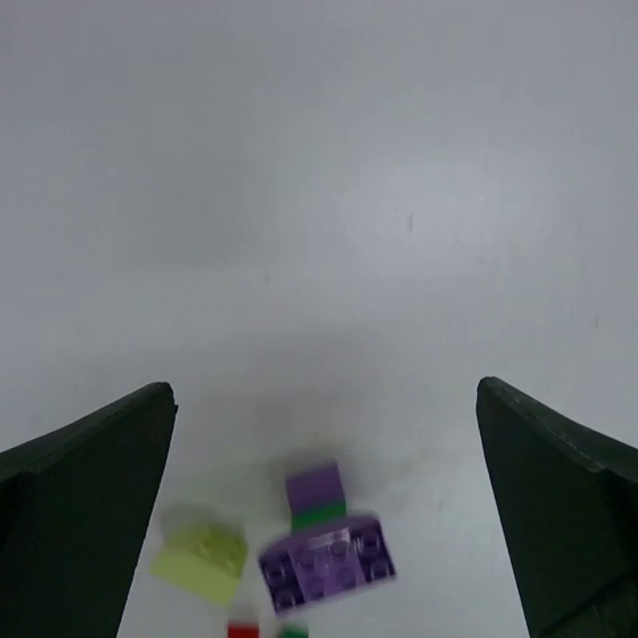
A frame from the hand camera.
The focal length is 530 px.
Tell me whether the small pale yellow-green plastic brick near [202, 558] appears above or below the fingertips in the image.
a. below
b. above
a. below

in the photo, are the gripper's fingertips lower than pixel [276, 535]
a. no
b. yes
a. no

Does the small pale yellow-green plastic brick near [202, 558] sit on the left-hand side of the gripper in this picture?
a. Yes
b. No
a. Yes

